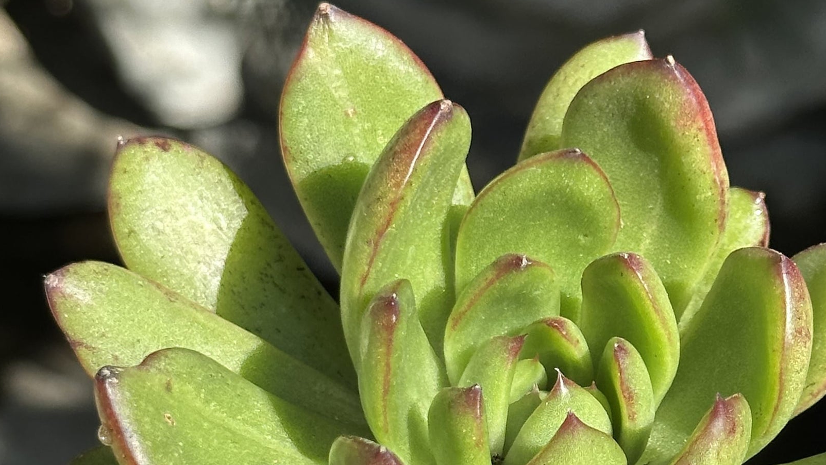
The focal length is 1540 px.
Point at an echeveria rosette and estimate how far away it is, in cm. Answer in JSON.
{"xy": [492, 407], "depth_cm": 17.6}
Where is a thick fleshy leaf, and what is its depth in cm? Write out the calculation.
Pixel: (180, 322)
Edges: (44, 286), (360, 406)
Apparent span = √((360 - 44)² + (406 - 286)²) = 338 px
Physical span ≈ 3.8 cm
Distance from the camera = focal length × physical span / apparent span = 1540 × 3.8 / 338 = 17.3 cm
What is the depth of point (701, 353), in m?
0.178
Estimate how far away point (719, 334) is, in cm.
17.6
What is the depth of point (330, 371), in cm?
19.1
